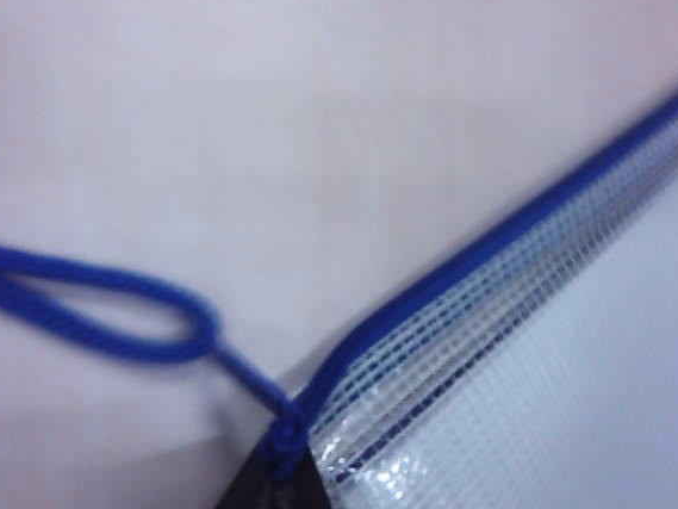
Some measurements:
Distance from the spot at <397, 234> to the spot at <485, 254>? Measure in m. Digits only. 0.025
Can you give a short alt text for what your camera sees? A blurry close-up of a translucent mesh-textured pouch with blue edging and a looped blue cord, on a pale surface.
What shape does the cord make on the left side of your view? It makes a long, narrow loop with a rounded end.
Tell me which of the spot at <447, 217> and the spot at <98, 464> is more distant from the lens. spot at <447, 217>
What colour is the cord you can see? Dark blue.
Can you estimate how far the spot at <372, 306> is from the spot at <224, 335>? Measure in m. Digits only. 0.032
